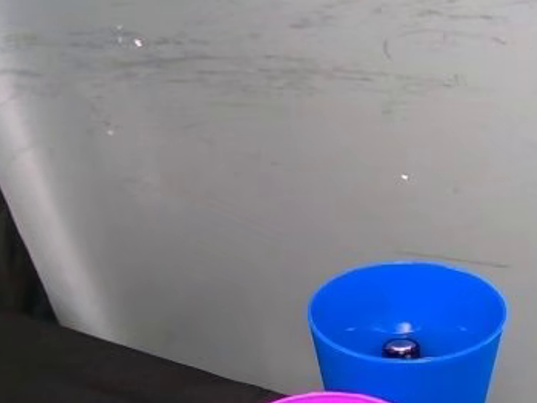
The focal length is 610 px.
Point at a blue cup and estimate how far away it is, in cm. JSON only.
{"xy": [434, 305], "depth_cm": 23.7}
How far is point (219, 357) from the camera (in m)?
0.943
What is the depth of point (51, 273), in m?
0.989
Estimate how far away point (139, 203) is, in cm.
83.4
